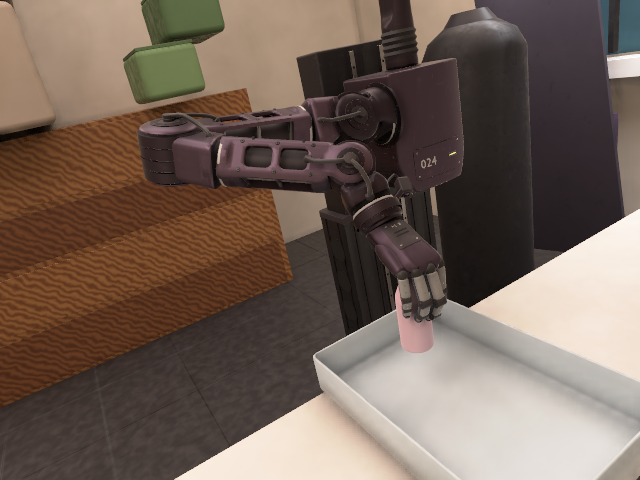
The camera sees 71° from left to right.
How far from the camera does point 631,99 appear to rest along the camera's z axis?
2081 mm

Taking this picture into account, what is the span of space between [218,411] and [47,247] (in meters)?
1.18

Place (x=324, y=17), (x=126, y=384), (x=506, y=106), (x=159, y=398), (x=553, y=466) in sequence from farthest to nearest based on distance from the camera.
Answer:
(x=324, y=17) > (x=126, y=384) > (x=159, y=398) > (x=506, y=106) > (x=553, y=466)

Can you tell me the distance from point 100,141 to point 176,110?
1.344 feet

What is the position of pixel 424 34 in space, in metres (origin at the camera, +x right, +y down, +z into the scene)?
(0.696, -1.368, 2.988)

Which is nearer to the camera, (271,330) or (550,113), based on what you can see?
(550,113)

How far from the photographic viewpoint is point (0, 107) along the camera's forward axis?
1.70 meters

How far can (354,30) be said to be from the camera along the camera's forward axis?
11.564 feet

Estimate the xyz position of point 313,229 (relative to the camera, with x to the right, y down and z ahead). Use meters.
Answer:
(-0.054, -0.087, 3.724)

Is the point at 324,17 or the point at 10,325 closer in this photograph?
the point at 10,325

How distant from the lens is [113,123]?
2.23m

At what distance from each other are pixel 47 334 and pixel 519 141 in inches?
92.46

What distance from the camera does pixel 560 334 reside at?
2.241 ft

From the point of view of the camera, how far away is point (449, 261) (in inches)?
72.19

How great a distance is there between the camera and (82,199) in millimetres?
2231

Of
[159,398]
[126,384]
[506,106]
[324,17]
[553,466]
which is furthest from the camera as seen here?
[324,17]

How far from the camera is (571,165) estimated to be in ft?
6.79

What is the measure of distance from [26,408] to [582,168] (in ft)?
9.41

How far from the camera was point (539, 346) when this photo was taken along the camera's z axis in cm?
59.4

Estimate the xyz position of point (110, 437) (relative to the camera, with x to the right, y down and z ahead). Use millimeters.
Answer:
(-877, 826, 1879)

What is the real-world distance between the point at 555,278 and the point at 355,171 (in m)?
0.50

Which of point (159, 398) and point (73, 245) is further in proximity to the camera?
point (73, 245)

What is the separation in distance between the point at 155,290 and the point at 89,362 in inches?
19.80
